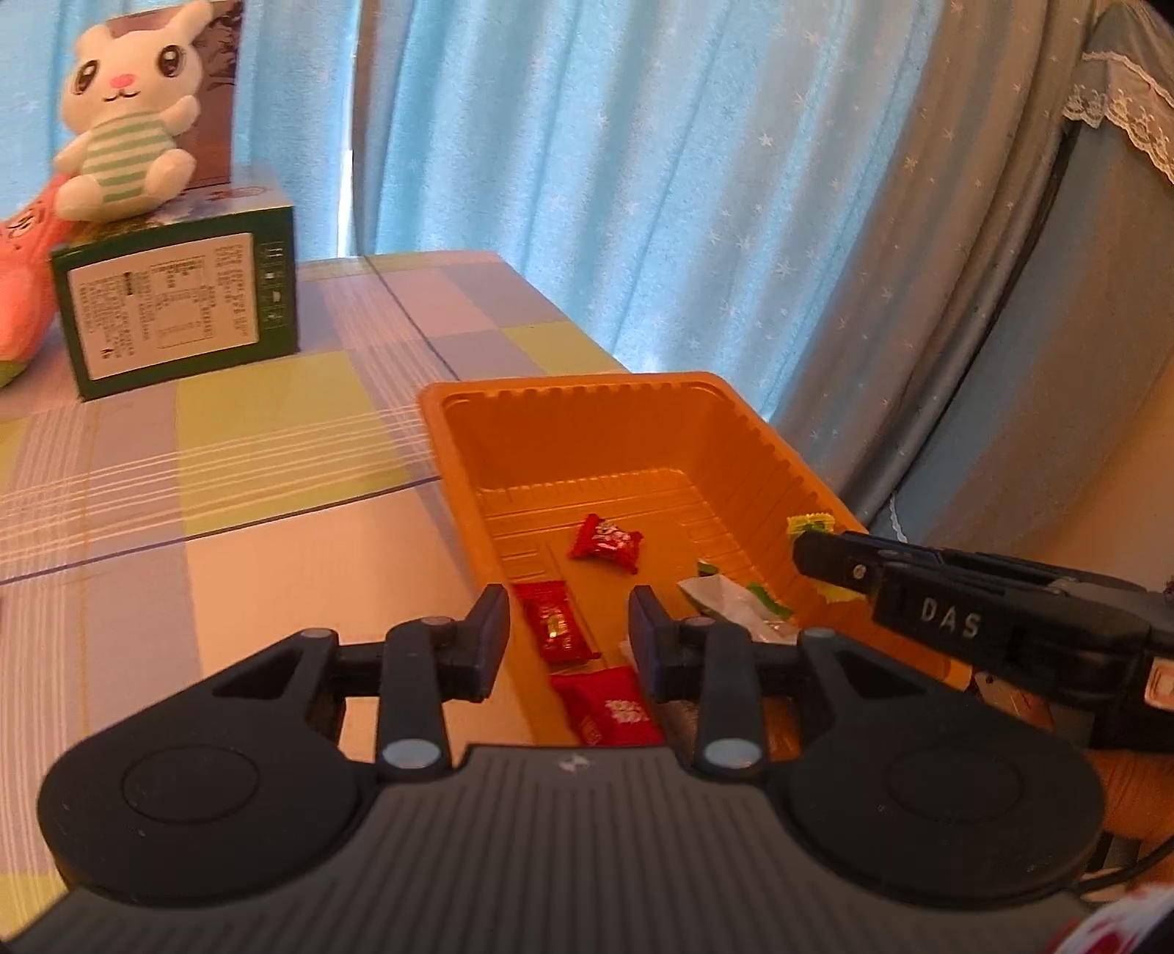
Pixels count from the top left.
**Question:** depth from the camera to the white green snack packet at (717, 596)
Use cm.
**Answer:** ~26.2 centimeters

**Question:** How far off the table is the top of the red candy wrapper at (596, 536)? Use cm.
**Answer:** ~2.0 centimeters

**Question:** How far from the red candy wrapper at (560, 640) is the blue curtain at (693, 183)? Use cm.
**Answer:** ~72.8 centimeters

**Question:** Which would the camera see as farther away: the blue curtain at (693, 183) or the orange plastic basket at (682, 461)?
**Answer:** the blue curtain

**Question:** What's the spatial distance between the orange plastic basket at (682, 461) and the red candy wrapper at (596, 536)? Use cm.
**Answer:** ~11.5 centimeters

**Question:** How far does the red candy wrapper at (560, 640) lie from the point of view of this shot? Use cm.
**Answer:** ~25.2 centimeters

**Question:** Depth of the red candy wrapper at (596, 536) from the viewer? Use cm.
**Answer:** ~30.9 centimeters

